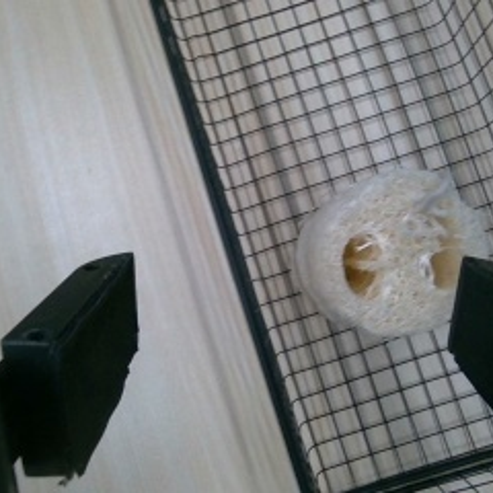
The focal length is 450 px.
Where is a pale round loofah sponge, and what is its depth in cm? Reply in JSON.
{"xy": [387, 239], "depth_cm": 16.1}
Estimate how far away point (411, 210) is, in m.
0.158
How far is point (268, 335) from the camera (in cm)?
16.8
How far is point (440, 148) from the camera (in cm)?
24.3
